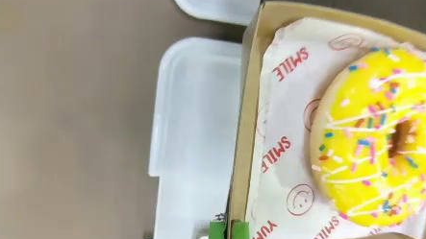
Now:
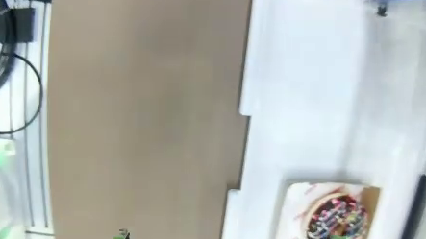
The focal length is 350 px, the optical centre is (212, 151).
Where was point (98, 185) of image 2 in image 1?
[31, 231]
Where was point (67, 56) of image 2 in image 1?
[0, 118]
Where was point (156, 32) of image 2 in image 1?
[73, 99]
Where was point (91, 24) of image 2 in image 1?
[18, 91]
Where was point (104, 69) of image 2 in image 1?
[30, 132]
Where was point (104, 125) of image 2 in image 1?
[33, 180]
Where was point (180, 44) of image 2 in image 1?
[94, 110]
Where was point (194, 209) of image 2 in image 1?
out of view
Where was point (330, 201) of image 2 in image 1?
out of view
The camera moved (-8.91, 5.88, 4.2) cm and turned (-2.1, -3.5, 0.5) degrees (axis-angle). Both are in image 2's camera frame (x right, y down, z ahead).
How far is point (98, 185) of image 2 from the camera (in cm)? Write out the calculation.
In image 1: (31, 231)
Lens distortion: too large to triangulate
Estimated depth ≈ 44.4 cm
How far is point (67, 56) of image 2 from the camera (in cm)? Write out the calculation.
In image 1: (0, 118)
Lens distortion: too large to triangulate
Estimated depth ≈ 39.2 cm
